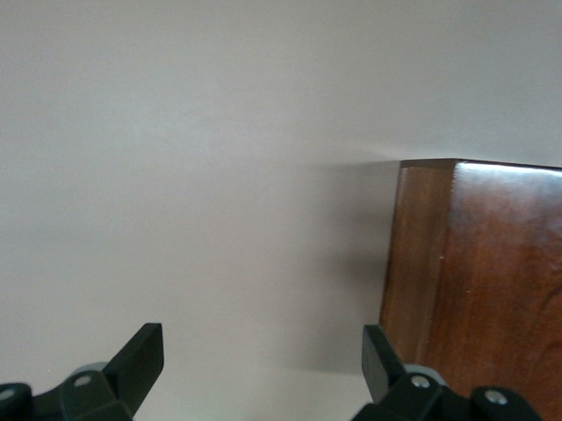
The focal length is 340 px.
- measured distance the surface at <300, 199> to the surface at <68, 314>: 0.50 m
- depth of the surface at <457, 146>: 0.58 m
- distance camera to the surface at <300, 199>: 0.60 m
